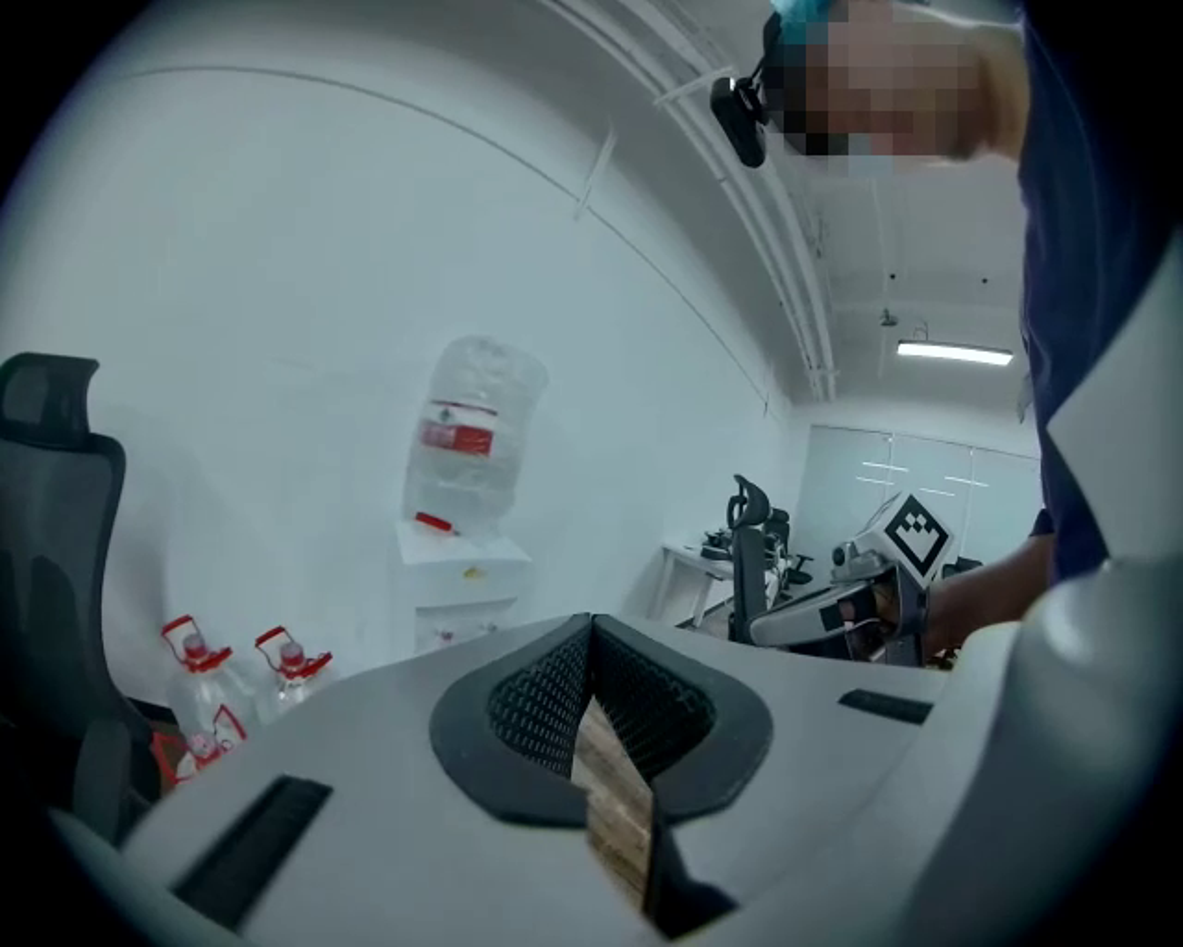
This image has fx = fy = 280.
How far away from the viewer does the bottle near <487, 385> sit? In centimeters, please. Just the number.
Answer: 56.0
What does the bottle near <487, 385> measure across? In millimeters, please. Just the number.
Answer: 241
